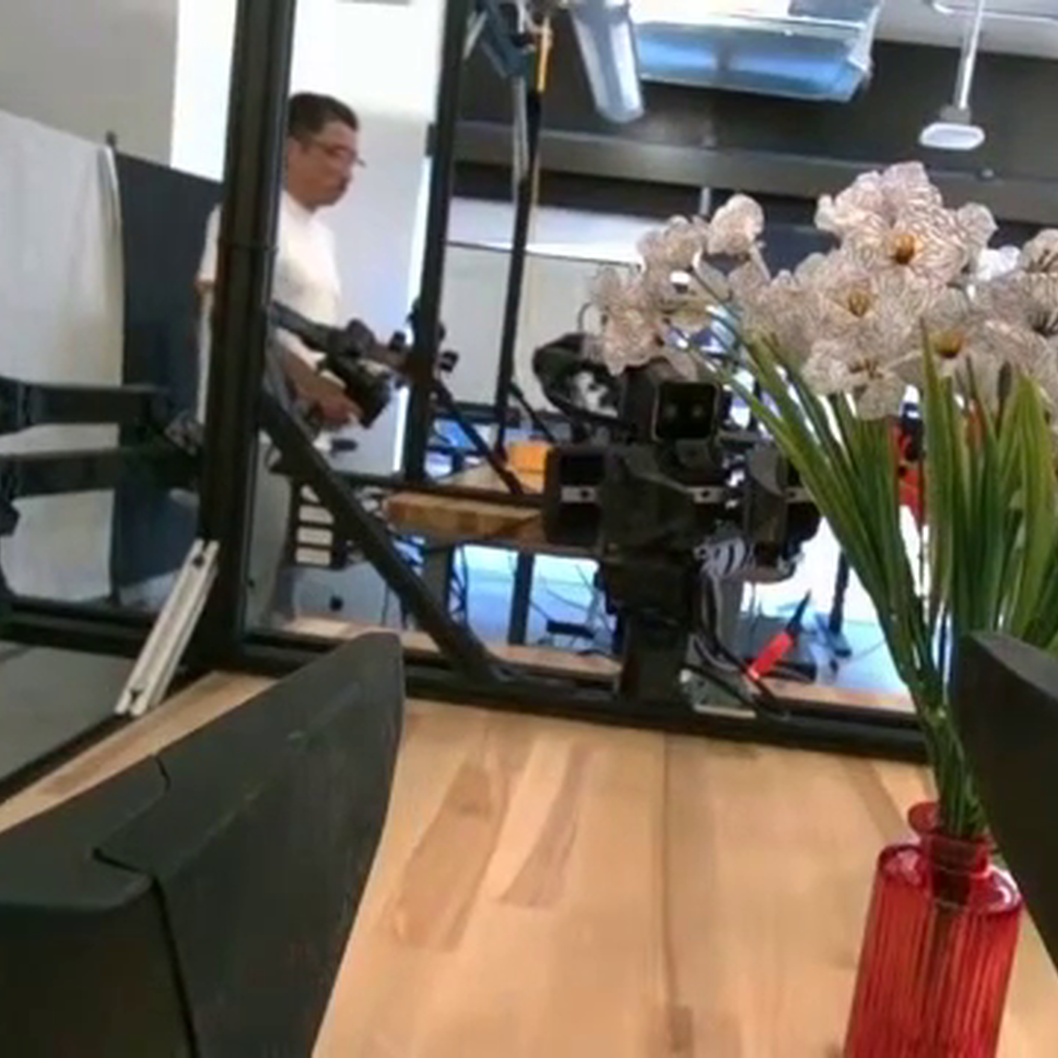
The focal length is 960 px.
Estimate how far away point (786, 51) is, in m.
4.233
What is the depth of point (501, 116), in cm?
384.3
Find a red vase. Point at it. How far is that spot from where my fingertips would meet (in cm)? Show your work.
Where the fingertips would meet: pixel (704, 682), depth ≈ 10.9 cm
Red vase: pixel (947, 897), depth ≈ 31.4 cm
Forward = object depth − fingertip depth = 31.4 − 10.9 = 20.5 cm
Right of the fingertips ≈ 10.1 cm
Down from the fingertips ≈ 10.7 cm
Total distance = √(forward² + right² + down²) = √(20.5² + 10.1² + 10.7²) = 25.2 cm
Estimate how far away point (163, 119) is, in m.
3.146
